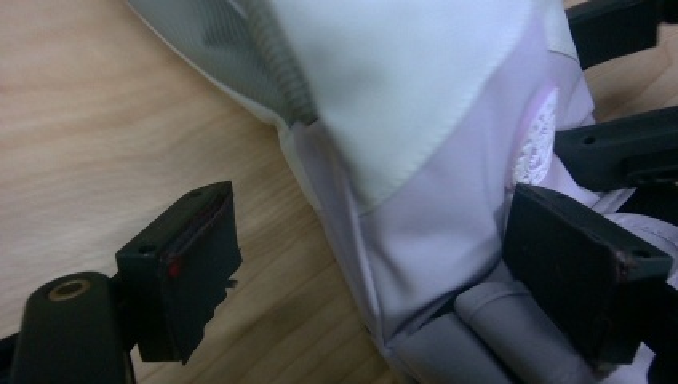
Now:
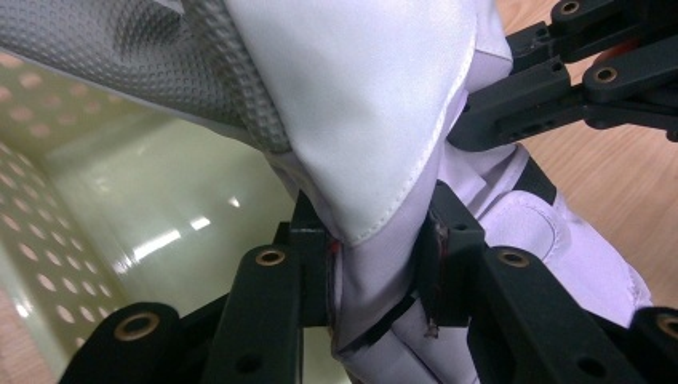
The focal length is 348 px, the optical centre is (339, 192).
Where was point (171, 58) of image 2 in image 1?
moved
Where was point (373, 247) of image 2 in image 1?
moved
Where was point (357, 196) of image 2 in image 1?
moved
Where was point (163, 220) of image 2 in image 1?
out of view
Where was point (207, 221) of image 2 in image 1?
out of view
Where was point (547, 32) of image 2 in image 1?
moved
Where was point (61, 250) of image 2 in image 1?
out of view
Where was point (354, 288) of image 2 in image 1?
moved
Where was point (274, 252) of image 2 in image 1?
on the gripper
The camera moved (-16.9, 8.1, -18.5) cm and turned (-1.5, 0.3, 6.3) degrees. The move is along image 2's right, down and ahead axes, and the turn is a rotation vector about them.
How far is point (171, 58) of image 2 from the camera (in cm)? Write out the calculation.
In image 1: it moved, so can't triangulate
Depth by eye ≈ 7.0 cm
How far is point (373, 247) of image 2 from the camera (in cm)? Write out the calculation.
In image 1: it moved, so can't triangulate
Depth by eye ≈ 7.7 cm
